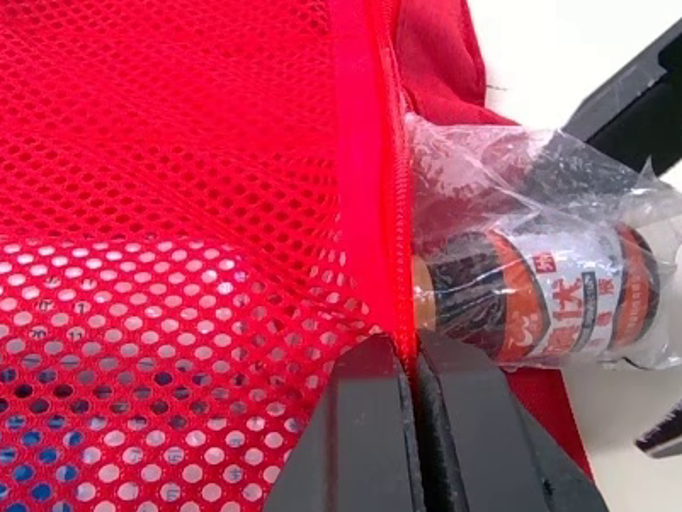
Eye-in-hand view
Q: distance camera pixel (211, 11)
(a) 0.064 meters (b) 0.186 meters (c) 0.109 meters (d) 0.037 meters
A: b
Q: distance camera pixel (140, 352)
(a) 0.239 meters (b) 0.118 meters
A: b
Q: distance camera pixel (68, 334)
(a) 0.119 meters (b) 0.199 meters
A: a
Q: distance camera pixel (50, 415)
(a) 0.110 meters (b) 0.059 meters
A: a
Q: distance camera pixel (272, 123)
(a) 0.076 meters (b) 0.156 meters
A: b
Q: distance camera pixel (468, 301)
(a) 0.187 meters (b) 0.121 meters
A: b
